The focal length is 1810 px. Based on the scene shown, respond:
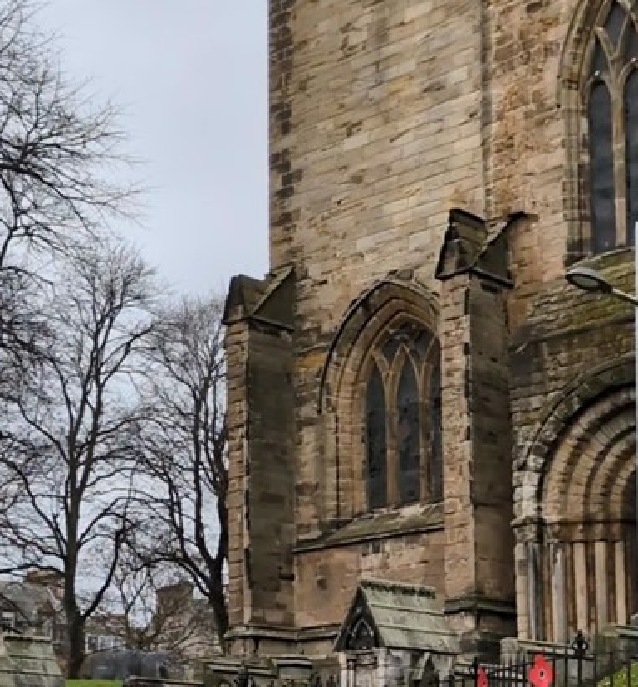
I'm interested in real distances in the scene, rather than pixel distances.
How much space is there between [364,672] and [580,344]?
8.38 m

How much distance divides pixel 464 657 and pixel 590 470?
319 cm

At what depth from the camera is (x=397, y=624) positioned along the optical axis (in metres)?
18.9

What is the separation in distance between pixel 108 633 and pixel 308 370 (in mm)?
26068

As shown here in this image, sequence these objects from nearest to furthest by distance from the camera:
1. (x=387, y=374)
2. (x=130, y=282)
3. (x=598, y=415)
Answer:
(x=598, y=415) < (x=387, y=374) < (x=130, y=282)

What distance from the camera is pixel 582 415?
2541 centimetres

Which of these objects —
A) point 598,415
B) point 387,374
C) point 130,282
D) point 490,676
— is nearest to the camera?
point 490,676

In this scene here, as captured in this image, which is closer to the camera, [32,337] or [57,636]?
[32,337]

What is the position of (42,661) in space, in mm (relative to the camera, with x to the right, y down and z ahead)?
(-3671, 4222, 23855)

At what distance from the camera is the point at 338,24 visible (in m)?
31.3

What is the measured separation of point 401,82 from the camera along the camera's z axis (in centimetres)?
3012

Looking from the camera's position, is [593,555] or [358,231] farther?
[358,231]

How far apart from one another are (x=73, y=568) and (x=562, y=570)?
2186cm

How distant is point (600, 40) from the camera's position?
27646mm

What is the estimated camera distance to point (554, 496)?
25732 millimetres

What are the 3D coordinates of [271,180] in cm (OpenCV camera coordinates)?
(-83, -288, 3184)

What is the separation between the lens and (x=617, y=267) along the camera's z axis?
26274 mm

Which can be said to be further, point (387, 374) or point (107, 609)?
point (107, 609)

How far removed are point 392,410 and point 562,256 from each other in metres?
4.43

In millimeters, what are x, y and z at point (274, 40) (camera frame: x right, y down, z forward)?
(-784, -5390, 32213)

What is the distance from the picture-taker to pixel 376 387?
3036 centimetres

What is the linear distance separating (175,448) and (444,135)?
22253mm

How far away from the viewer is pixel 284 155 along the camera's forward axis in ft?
104
